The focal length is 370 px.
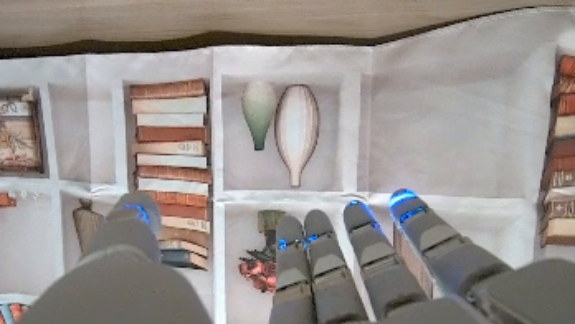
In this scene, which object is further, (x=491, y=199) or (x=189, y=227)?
(x=189, y=227)

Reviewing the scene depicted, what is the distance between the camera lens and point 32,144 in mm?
590

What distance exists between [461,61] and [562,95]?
0.111 m

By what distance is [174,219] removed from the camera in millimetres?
538

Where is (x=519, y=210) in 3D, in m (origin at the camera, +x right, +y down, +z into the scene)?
(0.252, 0.054, 0.431)

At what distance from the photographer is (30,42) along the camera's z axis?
56.9 centimetres

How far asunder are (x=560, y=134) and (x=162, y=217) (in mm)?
513

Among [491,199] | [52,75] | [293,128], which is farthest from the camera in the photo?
[52,75]

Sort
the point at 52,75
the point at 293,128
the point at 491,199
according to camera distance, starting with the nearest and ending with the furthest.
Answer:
the point at 491,199, the point at 293,128, the point at 52,75

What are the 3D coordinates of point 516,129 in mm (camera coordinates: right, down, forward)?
(243, -26, 437)

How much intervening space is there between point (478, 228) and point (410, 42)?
0.221m

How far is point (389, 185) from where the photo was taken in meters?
0.501

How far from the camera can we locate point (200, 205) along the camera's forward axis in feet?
1.719

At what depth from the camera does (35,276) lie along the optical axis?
1.941ft

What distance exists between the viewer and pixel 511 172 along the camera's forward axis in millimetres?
437

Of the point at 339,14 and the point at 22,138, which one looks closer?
the point at 339,14

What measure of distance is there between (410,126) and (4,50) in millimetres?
657

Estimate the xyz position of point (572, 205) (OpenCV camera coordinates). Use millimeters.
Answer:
(321, 51, 455)

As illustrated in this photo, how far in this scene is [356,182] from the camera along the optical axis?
0.512m

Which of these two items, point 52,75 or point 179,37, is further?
point 52,75

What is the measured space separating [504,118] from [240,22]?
0.312m

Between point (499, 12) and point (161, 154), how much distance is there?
440 millimetres

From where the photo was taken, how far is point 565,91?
45.7 cm
